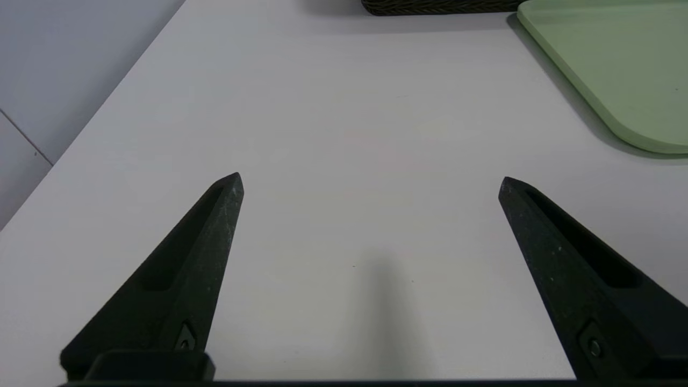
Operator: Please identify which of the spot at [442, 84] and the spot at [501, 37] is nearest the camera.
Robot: spot at [442, 84]
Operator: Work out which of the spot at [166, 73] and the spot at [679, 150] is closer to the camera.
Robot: spot at [679, 150]
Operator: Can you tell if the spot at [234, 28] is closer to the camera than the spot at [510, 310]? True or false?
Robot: False.
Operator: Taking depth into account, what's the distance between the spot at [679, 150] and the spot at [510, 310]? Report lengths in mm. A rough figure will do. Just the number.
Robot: 182
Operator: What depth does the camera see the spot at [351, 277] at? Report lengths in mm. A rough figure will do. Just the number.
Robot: 190
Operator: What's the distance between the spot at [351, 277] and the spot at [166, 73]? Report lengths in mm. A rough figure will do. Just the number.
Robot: 300
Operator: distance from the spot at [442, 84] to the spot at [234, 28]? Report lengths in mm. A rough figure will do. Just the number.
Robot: 267
